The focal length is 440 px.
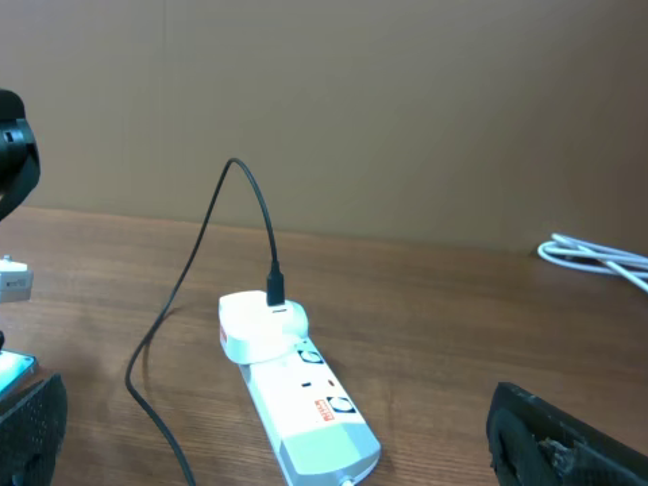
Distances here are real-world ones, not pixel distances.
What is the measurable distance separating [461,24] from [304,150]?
239mm

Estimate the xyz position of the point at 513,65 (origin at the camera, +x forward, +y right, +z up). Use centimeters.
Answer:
(55.3, 22.8, 21.5)

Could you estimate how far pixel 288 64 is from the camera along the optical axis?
21.74 inches

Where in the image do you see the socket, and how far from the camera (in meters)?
[309,411], 0.307 meters

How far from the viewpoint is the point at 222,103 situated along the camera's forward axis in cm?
57.3

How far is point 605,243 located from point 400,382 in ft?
1.459

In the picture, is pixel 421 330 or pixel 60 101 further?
pixel 60 101

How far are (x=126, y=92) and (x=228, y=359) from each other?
40.4cm

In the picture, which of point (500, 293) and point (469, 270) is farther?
point (469, 270)

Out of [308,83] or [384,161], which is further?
[384,161]

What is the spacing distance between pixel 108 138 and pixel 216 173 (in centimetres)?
16.2

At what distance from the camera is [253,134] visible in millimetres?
591

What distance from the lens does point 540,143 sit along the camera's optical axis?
59.6cm

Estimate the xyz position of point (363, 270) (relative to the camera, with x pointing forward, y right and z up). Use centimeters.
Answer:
(56.1, 4.8, -3.5)

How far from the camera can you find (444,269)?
58.9 cm

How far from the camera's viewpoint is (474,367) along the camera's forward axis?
0.415 metres

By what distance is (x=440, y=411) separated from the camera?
0.359 m

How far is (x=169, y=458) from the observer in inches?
11.19
